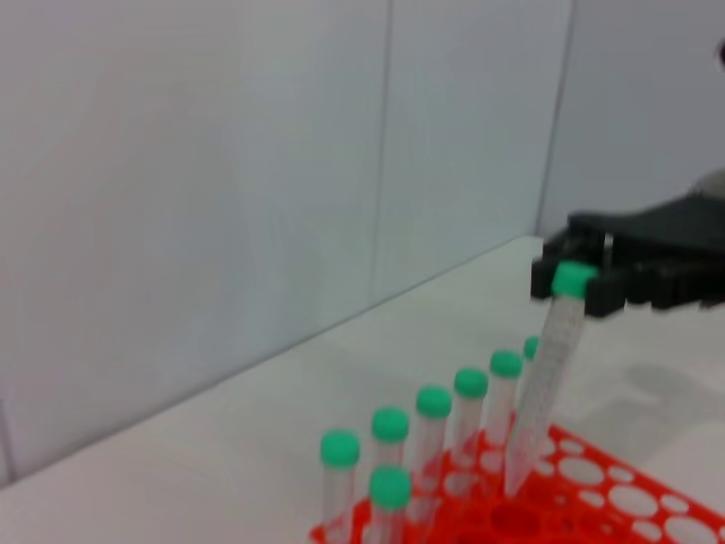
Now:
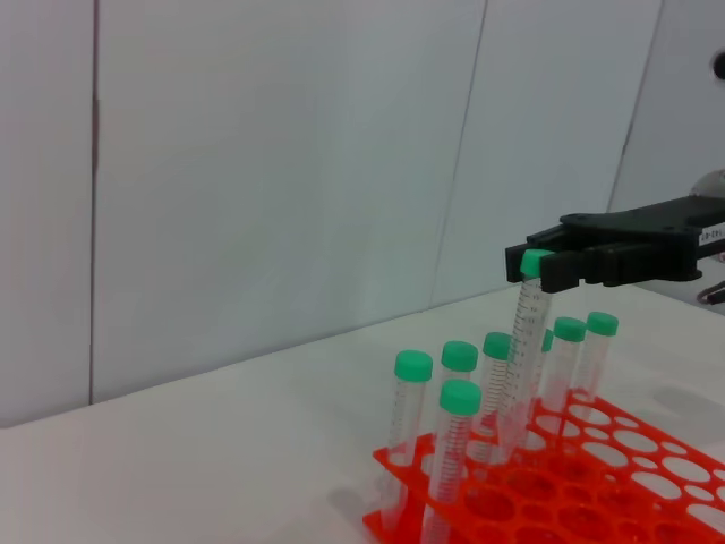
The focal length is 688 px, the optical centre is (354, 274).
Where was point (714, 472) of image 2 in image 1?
[660, 499]
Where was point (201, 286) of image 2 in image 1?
[118, 337]
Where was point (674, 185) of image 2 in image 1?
[616, 143]
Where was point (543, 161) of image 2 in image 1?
[479, 137]
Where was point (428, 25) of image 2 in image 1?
[340, 19]
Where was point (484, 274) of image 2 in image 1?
[428, 260]
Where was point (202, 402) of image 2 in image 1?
[133, 464]
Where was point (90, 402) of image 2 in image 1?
[11, 480]
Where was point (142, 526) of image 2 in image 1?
out of view
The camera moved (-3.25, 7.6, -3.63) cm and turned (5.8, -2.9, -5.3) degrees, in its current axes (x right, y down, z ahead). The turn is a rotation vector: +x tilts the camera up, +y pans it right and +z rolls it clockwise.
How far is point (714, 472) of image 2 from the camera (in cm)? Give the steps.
In image 1: (660, 499)
Lens distortion: small
With the camera's turn undone = (660, 499) rotated by (-5.8, 2.9, 5.3) degrees = (690, 617)
Parallax in y = 617 - 472 = 145 px
Pixels from centre = 617 - 274 = 343 px
Depth = (focal length × move down - pixels from centre × move ahead) / parallax = (688 × 7.6 - 343 × (-3.63)) / 145 = (5228.8 - (-1245.09)) / 145 = 6473.89 / 145 = 44.6 cm
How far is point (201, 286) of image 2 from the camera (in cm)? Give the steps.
In image 1: (118, 337)
Lens distortion: small
With the camera's turn undone = (118, 337) rotated by (-5.8, 2.9, 5.3) degrees = (146, 386)
Parallax in y = 386 - 286 = 100 px
Pixels from centre = 386 - 274 = 112 px
Depth = (focal length × move down - pixels from centre × move ahead) / parallax = (688 × 7.6 - 112 × (-3.63)) / 100 = (5228.8 - (-406.56)) / 100 = 5635.36 / 100 = 56.4 cm
